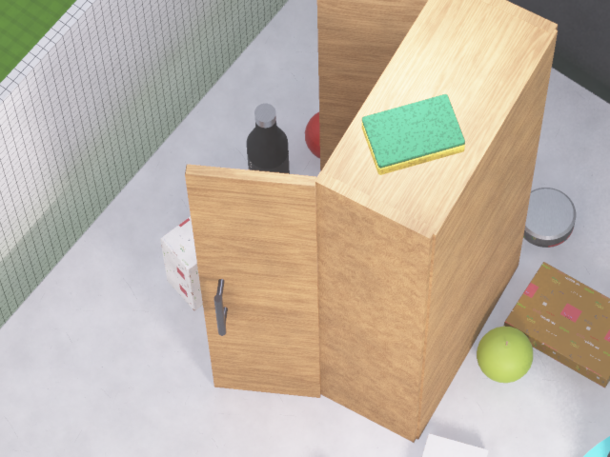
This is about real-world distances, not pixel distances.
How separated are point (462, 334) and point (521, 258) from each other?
24.1 cm

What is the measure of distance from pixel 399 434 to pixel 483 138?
2.280ft

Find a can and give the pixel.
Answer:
(549, 217)

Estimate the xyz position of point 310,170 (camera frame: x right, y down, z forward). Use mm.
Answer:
(8, -86, 3460)

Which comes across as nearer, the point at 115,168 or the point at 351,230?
the point at 351,230

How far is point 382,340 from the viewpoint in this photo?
3.003 m

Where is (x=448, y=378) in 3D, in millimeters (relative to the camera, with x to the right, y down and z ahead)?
(202, 211, 3268)

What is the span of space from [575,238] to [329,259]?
2.143ft

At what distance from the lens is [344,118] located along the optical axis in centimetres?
316.9

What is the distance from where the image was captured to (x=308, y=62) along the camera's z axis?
139.34 inches

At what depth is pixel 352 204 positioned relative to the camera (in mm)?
2689

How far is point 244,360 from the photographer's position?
10.515ft

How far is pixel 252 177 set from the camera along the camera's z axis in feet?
8.836

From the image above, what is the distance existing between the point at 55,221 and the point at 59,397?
33.3cm

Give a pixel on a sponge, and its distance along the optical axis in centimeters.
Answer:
(413, 134), 268.6 centimeters

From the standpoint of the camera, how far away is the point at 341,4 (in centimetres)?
289.4

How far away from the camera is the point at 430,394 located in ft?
10.440

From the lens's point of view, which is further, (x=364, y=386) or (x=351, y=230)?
(x=364, y=386)

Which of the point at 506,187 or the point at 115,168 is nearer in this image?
the point at 506,187
